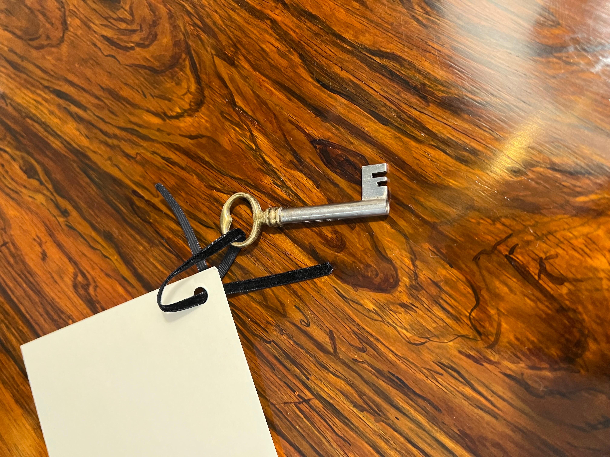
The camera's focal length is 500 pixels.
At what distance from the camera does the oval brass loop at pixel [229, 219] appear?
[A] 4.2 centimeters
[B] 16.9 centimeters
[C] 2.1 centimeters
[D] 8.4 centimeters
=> B
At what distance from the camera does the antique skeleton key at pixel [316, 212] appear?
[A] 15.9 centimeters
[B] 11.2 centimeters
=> A
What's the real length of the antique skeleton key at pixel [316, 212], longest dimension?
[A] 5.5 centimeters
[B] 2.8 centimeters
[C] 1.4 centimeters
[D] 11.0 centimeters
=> A
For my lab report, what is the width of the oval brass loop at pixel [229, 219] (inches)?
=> 0.6 inches.
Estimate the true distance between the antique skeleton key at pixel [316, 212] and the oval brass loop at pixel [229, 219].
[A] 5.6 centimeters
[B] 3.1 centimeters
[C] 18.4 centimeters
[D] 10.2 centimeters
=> B
